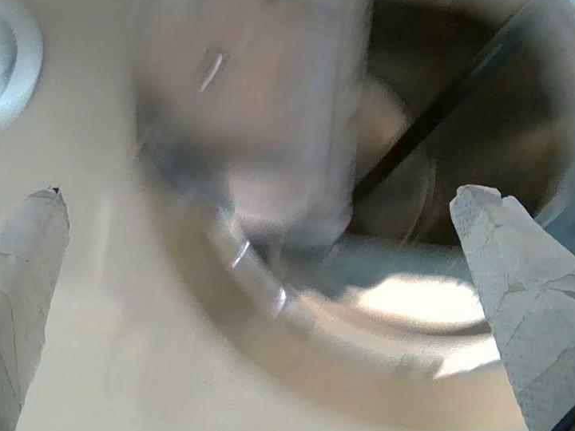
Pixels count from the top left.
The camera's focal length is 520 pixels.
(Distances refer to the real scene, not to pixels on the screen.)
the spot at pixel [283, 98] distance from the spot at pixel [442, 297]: 0.127 metres
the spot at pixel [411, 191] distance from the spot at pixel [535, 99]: 0.083 metres
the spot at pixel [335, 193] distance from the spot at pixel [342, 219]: 0.013 metres
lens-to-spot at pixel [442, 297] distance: 0.271 metres
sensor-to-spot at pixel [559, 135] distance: 0.293 metres
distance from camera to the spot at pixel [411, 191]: 0.278 metres
